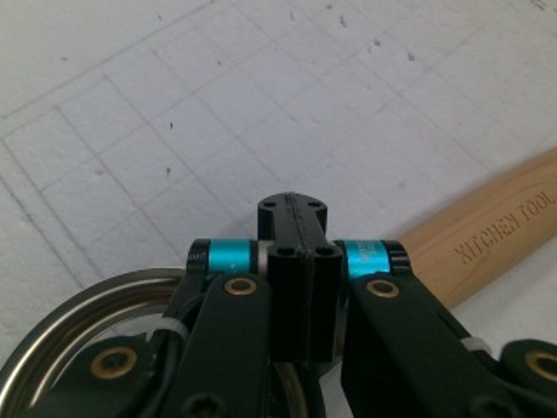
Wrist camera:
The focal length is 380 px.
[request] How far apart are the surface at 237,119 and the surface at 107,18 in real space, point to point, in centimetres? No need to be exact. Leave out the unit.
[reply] 7
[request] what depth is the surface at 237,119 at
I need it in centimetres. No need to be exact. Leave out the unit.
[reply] 13
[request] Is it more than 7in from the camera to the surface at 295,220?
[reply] no
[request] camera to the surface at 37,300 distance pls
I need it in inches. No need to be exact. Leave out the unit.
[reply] 4
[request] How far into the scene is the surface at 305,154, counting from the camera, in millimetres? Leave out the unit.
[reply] 128
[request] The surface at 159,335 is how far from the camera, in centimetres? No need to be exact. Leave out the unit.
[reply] 6
